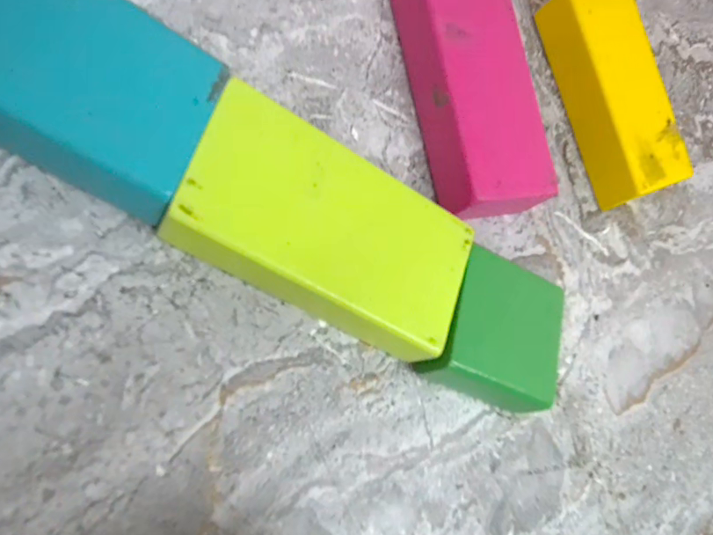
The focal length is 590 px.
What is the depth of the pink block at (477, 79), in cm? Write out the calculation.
Actual span ≈ 3.1 cm
Edges: (412, 95), (528, 68)
Apparent span = √((528 − 412)² + (95 − 68)²) = 119 px
Distance = focal length × actual span / apparent span = 590 × 3.1 / 119 = 15.4 cm
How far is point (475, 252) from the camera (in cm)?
13.1
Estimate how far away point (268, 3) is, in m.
0.133
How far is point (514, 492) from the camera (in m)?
0.143
